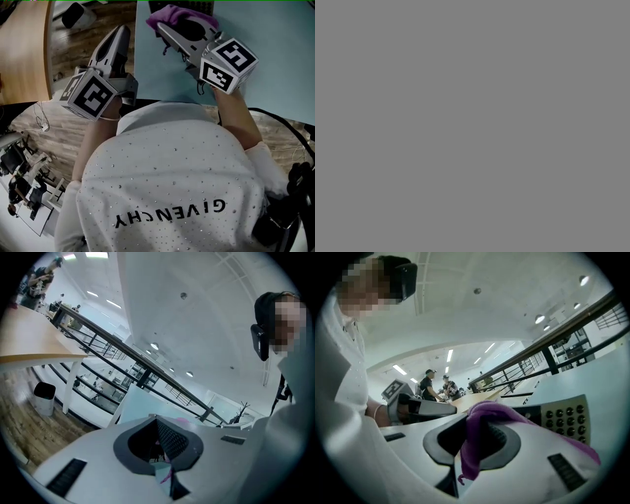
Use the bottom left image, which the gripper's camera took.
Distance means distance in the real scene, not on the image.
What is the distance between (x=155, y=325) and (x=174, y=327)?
3.781 feet

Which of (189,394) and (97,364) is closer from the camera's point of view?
(189,394)

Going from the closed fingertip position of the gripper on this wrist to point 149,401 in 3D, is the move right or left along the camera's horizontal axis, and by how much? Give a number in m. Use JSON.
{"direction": "left", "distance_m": 0.068}

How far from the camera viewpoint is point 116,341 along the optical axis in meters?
0.621

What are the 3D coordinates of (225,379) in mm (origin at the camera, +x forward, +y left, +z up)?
(3274, -3754, -42)

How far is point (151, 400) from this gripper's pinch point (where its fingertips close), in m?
0.562

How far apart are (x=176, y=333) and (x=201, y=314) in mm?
1566

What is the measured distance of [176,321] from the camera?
2747 millimetres

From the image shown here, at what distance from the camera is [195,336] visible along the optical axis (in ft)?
9.245

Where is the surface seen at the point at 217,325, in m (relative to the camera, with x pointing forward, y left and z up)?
(1.814, -2.080, 1.798)

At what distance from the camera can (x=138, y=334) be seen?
4.473 m

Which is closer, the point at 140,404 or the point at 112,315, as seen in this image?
the point at 140,404

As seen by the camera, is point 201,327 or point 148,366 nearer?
point 148,366

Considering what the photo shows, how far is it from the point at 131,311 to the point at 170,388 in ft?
19.496

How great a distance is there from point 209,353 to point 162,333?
105.89 inches

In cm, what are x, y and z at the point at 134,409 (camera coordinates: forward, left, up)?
(35.9, 11.5, -16.1)

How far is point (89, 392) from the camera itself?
2688mm

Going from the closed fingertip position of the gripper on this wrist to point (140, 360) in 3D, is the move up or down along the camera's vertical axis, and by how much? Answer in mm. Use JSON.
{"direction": "up", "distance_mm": 236}

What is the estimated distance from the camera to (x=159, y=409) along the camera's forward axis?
0.569m

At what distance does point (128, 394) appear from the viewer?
1.526 feet

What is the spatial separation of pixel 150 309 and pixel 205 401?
6.602 meters

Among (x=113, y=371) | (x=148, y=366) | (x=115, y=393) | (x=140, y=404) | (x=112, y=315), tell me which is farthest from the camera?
(x=113, y=371)

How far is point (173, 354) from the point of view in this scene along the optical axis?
511.5 centimetres

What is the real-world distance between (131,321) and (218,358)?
4146 mm

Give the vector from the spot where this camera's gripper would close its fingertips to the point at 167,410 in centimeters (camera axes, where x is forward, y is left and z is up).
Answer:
(55.7, -9.1, -24.6)

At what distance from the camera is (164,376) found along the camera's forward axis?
815mm

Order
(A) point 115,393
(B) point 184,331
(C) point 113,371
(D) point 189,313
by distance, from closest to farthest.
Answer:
(D) point 189,313 → (B) point 184,331 → (A) point 115,393 → (C) point 113,371
